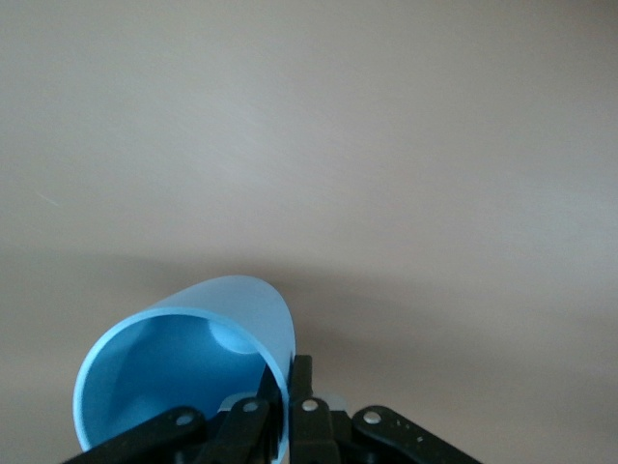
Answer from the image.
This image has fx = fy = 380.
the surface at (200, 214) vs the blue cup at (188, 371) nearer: the blue cup at (188, 371)
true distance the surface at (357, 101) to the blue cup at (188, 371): 22.3 centimetres
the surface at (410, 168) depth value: 30.2 centimetres
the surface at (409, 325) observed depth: 31.9 centimetres
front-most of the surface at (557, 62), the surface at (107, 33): the surface at (107, 33)
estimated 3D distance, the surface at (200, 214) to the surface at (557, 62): 31.5 centimetres
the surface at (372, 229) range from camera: 30.4 centimetres
